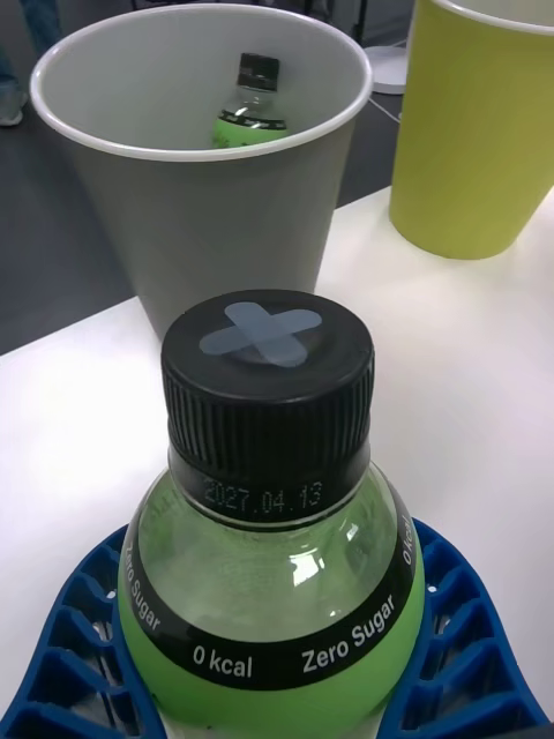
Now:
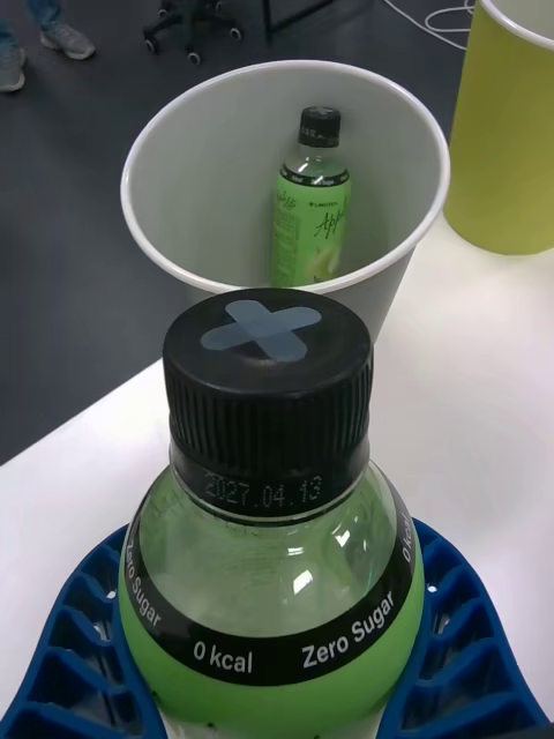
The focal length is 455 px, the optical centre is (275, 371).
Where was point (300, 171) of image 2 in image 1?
[238, 114]
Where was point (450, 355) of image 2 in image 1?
[387, 340]
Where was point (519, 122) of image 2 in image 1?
[455, 105]
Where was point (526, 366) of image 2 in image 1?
[463, 356]
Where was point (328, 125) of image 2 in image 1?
[267, 64]
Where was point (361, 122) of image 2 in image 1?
[300, 72]
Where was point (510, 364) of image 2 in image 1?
[447, 353]
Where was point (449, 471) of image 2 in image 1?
[376, 451]
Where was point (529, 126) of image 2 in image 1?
[463, 108]
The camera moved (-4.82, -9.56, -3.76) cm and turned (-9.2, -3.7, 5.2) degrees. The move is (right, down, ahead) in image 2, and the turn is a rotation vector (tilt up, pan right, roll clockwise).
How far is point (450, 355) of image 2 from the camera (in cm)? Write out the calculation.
Match in image 1: (387, 340)
Lens distortion: small
Corrected for the turn = (387, 340) rotated by (9.2, 3.7, -5.2) degrees = (415, 252)
Disparity in y = 252 - 355 = -103 px
Pixels from centre = 252 - 371 = -119 px
Depth = (focal length · move down - pixels from centre · move ahead) / disparity = (455 · (-9.56) - (-119) · (-3.76)) / (-103) = (-4349.8 - 447.44) / (-103) = -4797.24 / (-103) = 46.6 cm
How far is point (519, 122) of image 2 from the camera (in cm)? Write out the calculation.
Match in image 1: (455, 105)
Lens distortion: small
Corrected for the turn = (455, 105) rotated by (9.2, 3.7, -5.2) degrees = (482, -34)
Disparity in y = -34 - 122 = -156 px
Pixels from centre = -34 - 371 = -405 px
Depth = (focal length · move down - pixels from centre · move ahead) / disparity = (455 · (-9.56) - (-405) · (-3.76)) / (-156) = (-4349.8 - 1522.8) / (-156) = -5872.6 / (-156) = 37.6 cm
